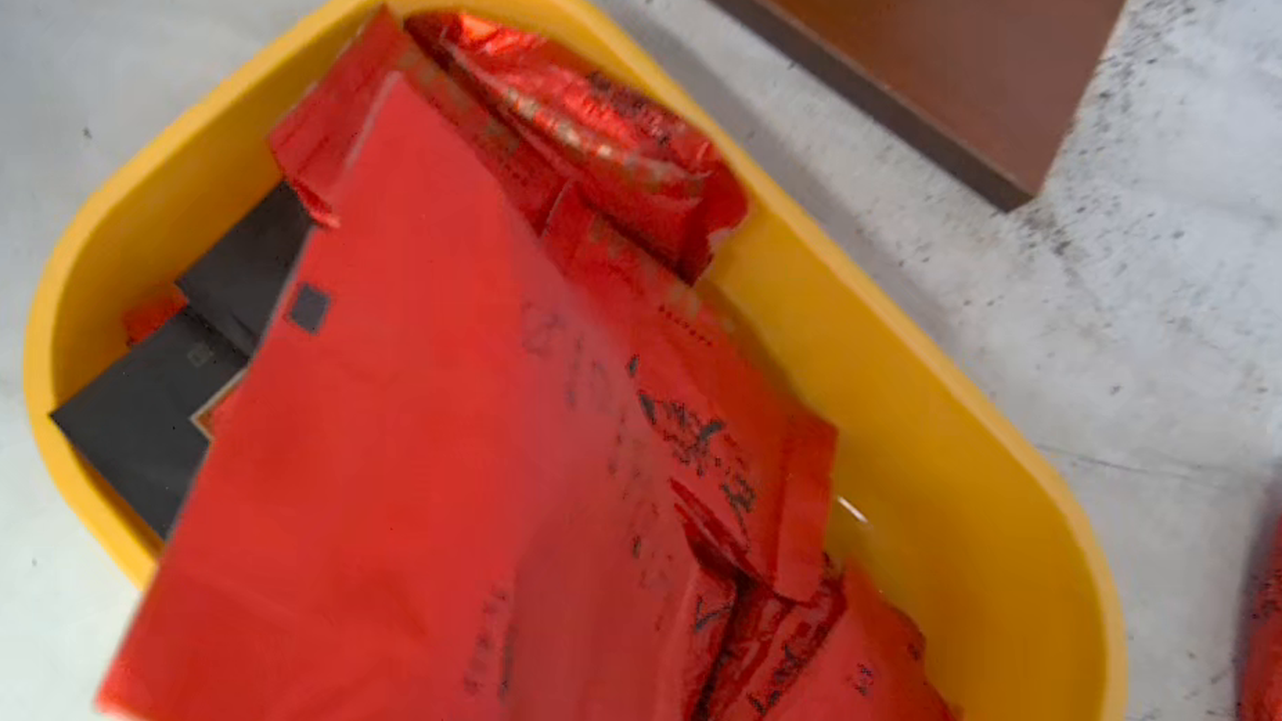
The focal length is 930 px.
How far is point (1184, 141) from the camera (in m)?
0.342
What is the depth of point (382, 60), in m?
0.231
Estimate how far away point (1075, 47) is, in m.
0.324
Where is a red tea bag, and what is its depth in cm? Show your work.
Pixel: (652, 172)
Edge pixels: (454, 11), (728, 234)
Size in the image = sqrt((728 - 454)^2 + (234 - 11)^2) = 353 px
Actual size: about 8.9 cm
Depth = focal length * actual size / size in the image = 930 * 8.9 / 353 = 23.4 cm
